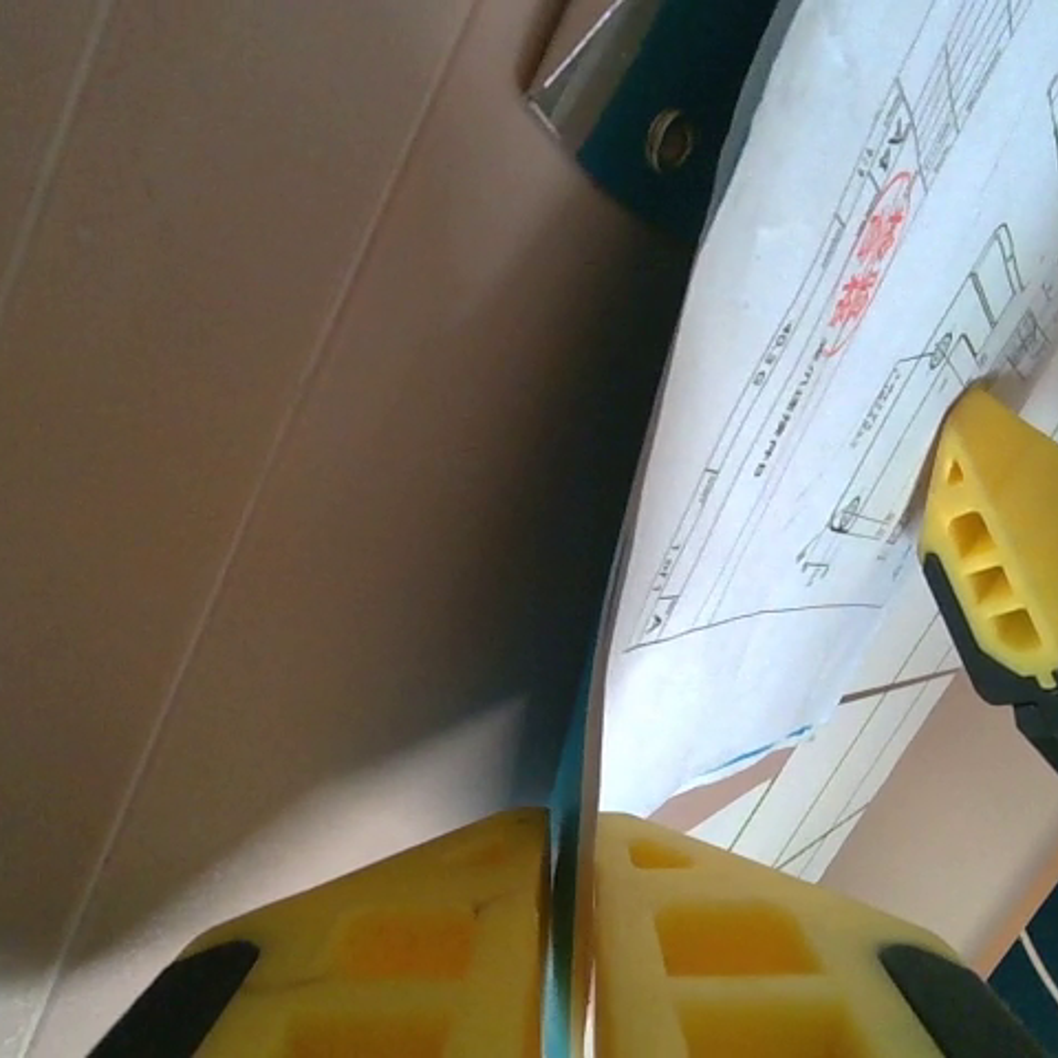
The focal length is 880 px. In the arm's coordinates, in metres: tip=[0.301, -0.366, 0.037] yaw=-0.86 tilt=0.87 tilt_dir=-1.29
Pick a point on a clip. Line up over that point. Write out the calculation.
Clip: pixel (591, 67)
Spot straight below the gripper: (428, 728)
Error right in the picture ≈ 0.026 m
Error up in the picture ≈ 0.067 m
Picture right, in the arm's axes = (cos(yaw), sin(yaw)) = (cos(-0.86), sin(-0.86)) = (0.652, -0.758)
Picture up, in the arm's axes = (-sin(yaw), cos(yaw)) = (0.758, 0.652)
Move = error right × picture right + error up × picture up = 0.026 × (0.652, -0.758) + 0.067 × (0.758, 0.652) = (0.068, 0.024) m
Goal = tip + move = (0.301, -0.366) + (0.068, 0.024) = (0.369, -0.342) m
Distance to move = √(0.068² + 0.024²) = 0.072 m
Lined up before the move (within 0.02 m)? 0.072 ≥ 0.02, so no
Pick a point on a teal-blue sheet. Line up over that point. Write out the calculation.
Teal-blue sheet: pixel (574, 796)
Spot straight below the gripper: (428, 728)
Error right in the picture ≈ 0.001 m
Error up in the picture ≈ 0.010 m (measured parallel to the ground, though from here the point appears below the landing spot)
Picture right, in the arm's axes = (cos(yaw), sin(yaw)) = (cos(-0.86), sin(-0.86)) = (0.652, -0.758)
Picture up, in the arm's axes = (-sin(yaw), cos(yaw)) = (0.758, 0.652)
Move = error right × picture right + error up × picture up = 0.001 × (0.652, -0.758) + 0.010 × (0.758, 0.652) = (0.008, 0.006) m
Goal = tip + move = (0.301, -0.366) + (0.008, 0.006) = (0.309, -0.360) m
Distance to move = √(0.008² + 0.006²) = 0.010 m
Lined up before the move (within 0.02 m)? 0.010 < 0.02, so yes
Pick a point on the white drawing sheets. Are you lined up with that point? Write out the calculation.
White drawing sheets: pixel (889, 309)
Spot straight below the gripper: (428, 728)
Error right in the picture ≈ 0.091 m
Error up in the picture ≈ 0.020 m
Picture right, in the arm's axes = (cos(yaw), sin(yaw)) = (cos(-0.86), sin(-0.86)) = (0.652, -0.758)
Picture up, in the arm's axes = (-sin(yaw), cos(yaw)) = (0.758, 0.652)
Move = error right × picture right + error up × picture up = 0.091 × (0.652, -0.758) + 0.020 × (0.758, 0.652) = (0.074, -0.056) m
Goal = tip + move = (0.301, -0.366) + (0.074, -0.056) = (0.375, -0.422) m
Distance to move = √(0.074² + (-0.056)²) = 0.093 m
Lined up (within 0.02 m)? 0.093 ≥ 0.02, so no
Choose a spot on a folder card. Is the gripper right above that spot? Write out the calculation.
Folder card: pixel (779, 419)
Spot straight below the gripper: (428, 728)
Error right in the picture ≈ 0.061 m
Error up in the picture ≈ 0.015 m
Picture right, in the arm's axes = (cos(yaw), sin(yaw)) = (cos(-0.86), sin(-0.86)) = (0.652, -0.758)
Picture up, in the arm's axes = (-sin(yaw), cos(yaw)) = (0.758, 0.652)
Move = error right × picture right + error up × picture up = 0.061 × (0.652, -0.758) + 0.015 × (0.758, 0.652) = (0.051, -0.036) m
Goal = tip + move = (0.301, -0.366) + (0.051, -0.036) = (0.352, -0.402) m
Distance to move = √(0.051² + (-0.036)²) = 0.062 m
Lined up (within 0.02 m)? 0.062 ≥ 0.02, so no
